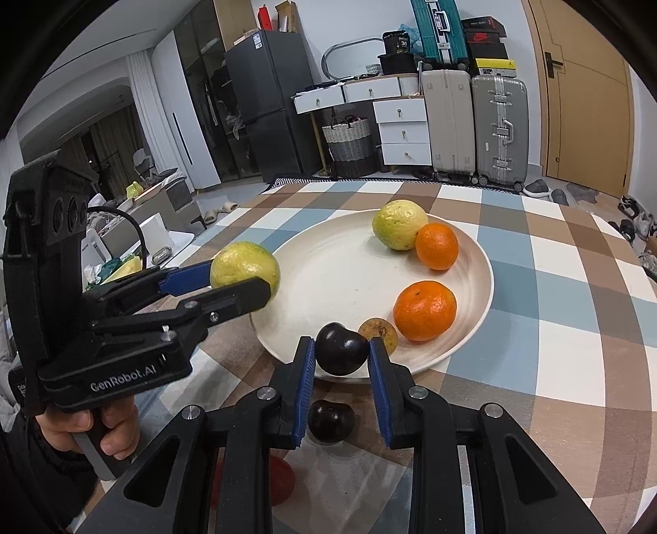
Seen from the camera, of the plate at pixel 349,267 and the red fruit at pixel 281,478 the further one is the plate.
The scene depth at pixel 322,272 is 241 mm.
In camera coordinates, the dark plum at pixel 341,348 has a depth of 113 mm.
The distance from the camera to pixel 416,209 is 214 mm.
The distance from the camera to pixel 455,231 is 212 mm.
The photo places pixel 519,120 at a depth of 944 mm.
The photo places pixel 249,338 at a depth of 200 mm.
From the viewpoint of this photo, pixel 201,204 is 2457 mm away.
